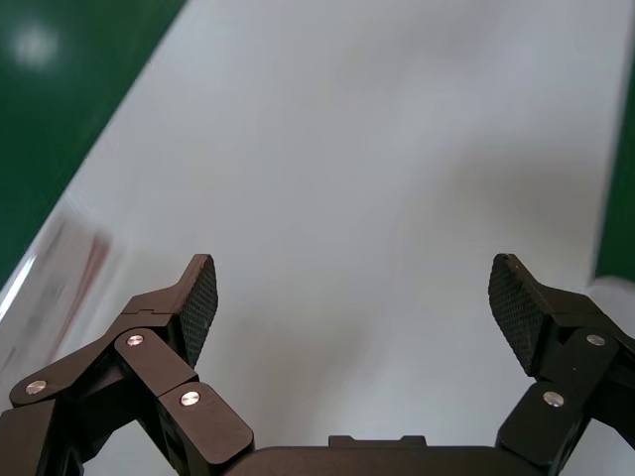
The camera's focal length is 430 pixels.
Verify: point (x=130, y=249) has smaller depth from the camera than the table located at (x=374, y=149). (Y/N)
Y
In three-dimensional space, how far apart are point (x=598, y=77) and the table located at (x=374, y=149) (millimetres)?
306 mm
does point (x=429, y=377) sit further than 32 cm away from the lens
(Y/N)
Y
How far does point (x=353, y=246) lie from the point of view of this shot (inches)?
16.6 in
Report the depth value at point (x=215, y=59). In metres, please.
0.462 m
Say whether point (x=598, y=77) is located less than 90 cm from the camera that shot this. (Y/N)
Y
